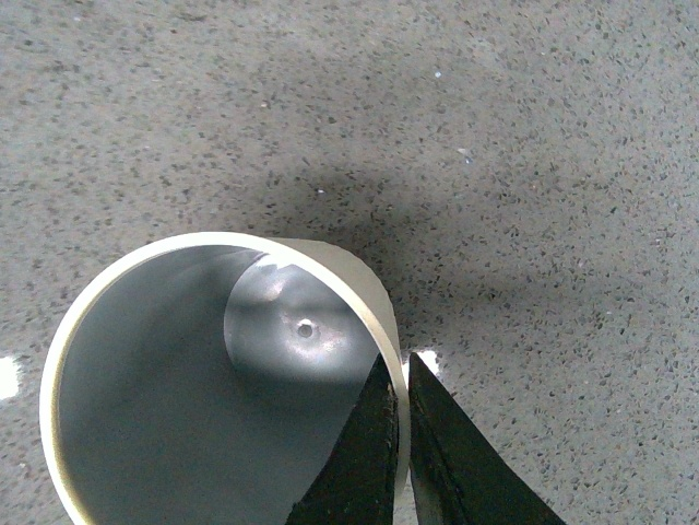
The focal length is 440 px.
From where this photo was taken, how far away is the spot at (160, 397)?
Close to 12.0cm.
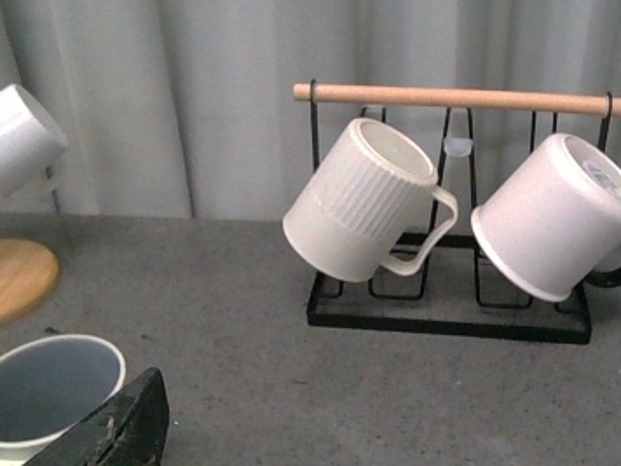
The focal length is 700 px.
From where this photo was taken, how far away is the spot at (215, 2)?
Close to 60.8cm.
